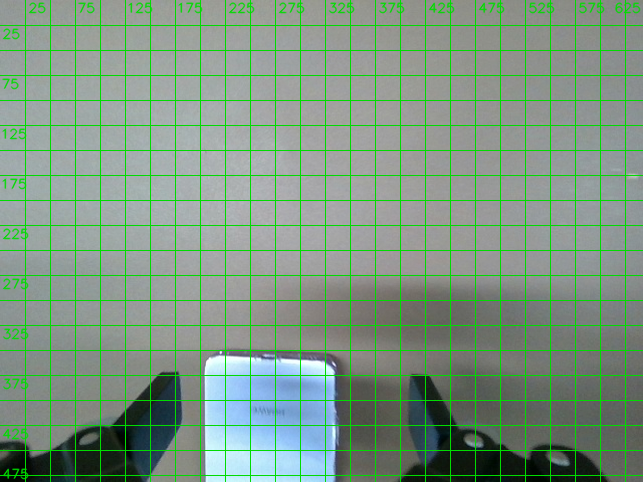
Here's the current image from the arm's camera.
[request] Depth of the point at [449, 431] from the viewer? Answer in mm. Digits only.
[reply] 113
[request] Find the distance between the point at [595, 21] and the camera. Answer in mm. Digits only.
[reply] 214
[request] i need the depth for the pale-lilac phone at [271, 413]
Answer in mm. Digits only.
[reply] 219
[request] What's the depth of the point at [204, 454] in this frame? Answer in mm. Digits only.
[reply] 239
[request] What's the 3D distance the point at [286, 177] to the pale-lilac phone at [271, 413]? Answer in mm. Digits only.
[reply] 135
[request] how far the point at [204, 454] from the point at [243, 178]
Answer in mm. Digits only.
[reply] 172
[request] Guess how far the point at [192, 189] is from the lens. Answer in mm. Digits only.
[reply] 232
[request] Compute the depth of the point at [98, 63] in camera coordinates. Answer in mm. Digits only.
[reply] 235
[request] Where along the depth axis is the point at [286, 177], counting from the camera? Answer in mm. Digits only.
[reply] 228
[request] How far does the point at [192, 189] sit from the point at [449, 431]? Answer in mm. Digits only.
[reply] 188
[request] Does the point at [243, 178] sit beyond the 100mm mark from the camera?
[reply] Yes
